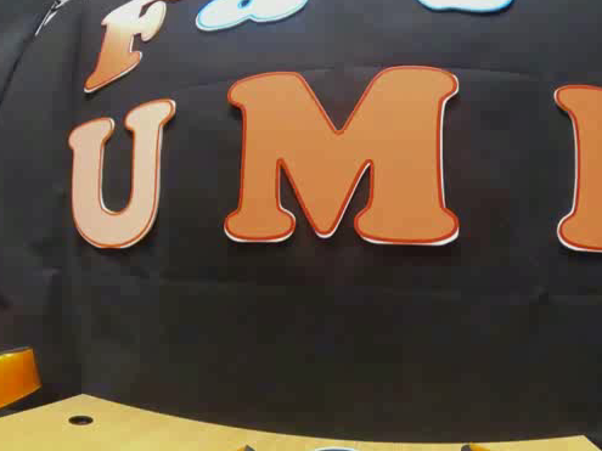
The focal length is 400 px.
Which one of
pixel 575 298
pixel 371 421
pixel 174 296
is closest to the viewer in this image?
pixel 575 298

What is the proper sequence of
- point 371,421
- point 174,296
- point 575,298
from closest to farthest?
point 575,298 < point 371,421 < point 174,296

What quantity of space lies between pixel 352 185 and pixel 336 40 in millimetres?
288

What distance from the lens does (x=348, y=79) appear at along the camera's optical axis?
57.6 cm

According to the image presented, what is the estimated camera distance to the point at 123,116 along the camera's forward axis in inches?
27.93

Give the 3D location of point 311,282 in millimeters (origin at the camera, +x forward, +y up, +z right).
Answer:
(600, -100, 16)

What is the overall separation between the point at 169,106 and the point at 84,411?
718 millimetres

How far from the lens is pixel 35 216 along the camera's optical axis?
79.0cm

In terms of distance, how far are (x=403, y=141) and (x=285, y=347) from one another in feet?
1.355

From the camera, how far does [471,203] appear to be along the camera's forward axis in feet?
1.724

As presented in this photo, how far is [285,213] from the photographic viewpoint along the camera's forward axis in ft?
1.987

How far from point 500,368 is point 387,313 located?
0.689 feet

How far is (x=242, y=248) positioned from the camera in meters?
0.633

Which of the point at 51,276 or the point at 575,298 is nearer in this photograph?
the point at 575,298

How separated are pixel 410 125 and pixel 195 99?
1.238 ft

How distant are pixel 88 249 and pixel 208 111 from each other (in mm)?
411

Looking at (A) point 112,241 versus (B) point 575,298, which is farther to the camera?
(A) point 112,241

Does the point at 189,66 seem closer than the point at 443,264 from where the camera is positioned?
No

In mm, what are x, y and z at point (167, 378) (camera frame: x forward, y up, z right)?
(689, -331, -277)

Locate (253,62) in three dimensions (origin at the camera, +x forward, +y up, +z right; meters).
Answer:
(0.627, 0.325, -0.090)

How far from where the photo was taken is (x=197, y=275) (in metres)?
0.660

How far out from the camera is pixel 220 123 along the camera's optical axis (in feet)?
2.094

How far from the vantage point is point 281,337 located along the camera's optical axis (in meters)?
0.616
